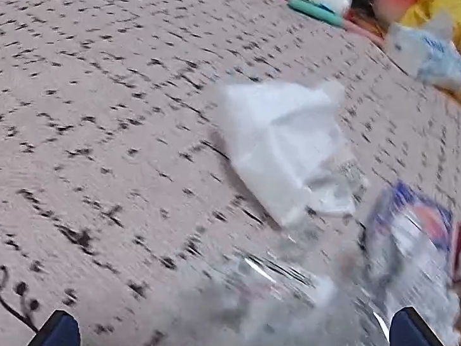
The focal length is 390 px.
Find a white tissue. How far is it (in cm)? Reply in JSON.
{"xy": [287, 147], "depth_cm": 20.3}
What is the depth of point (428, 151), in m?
0.355
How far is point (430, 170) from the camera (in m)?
0.330
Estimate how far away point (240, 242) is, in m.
0.200
